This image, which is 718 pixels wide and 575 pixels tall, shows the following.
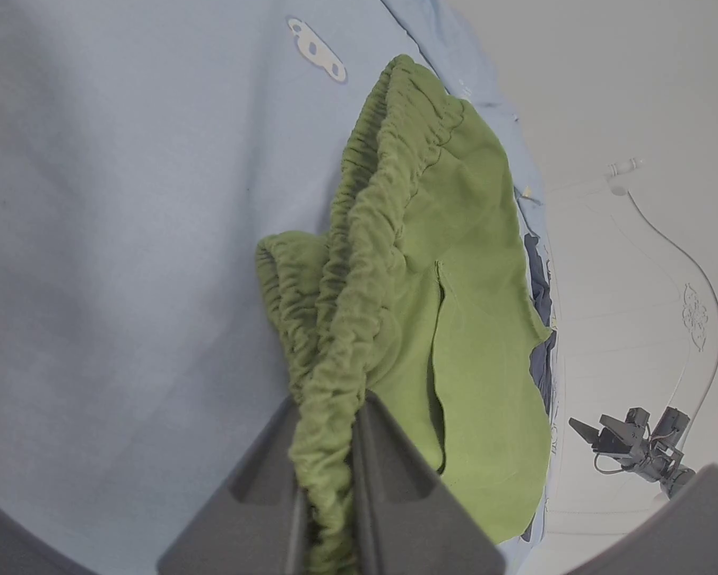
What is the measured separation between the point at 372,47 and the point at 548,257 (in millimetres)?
1172

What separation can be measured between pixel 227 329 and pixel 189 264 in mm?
22

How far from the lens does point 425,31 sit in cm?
30.4

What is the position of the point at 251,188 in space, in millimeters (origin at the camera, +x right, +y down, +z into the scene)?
(-36, -34, 85)

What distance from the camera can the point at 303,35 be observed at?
117 millimetres

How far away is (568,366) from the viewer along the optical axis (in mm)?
852

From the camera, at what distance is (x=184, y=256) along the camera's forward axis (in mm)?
67

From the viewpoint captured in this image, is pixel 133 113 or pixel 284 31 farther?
pixel 284 31

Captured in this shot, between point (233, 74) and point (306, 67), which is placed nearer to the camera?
point (233, 74)

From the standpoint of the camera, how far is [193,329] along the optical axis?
0.066m

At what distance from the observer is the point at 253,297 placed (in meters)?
0.082

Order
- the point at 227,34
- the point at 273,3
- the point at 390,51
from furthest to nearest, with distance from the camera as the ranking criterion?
the point at 390,51 → the point at 273,3 → the point at 227,34

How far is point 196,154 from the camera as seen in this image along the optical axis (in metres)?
0.070

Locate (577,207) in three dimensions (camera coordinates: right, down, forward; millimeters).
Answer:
(972, -321, 1006)

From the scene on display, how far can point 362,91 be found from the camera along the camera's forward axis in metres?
0.153

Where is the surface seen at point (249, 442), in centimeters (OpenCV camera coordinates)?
(-3.2, 4.8, 7.4)

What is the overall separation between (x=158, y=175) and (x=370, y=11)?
0.303m

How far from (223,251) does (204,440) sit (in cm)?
5.5

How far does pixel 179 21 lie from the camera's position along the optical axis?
6.2 cm

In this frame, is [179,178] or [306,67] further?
[306,67]

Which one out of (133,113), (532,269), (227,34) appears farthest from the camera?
(532,269)

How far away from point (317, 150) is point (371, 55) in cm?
14.4

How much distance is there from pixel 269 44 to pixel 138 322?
0.441 ft
